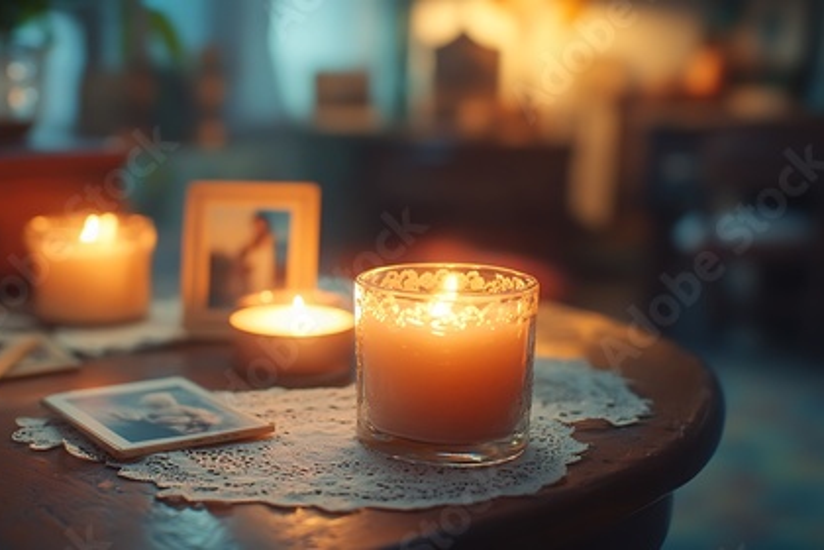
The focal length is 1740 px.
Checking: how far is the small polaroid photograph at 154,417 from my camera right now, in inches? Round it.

About 33 inches

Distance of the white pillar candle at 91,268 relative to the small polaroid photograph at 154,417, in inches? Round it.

About 9 inches

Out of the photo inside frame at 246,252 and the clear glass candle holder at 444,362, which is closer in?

The clear glass candle holder

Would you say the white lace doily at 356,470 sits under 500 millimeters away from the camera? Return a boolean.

False

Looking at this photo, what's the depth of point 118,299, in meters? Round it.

About 1.05 meters

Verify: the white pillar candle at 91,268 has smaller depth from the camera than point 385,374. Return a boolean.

False

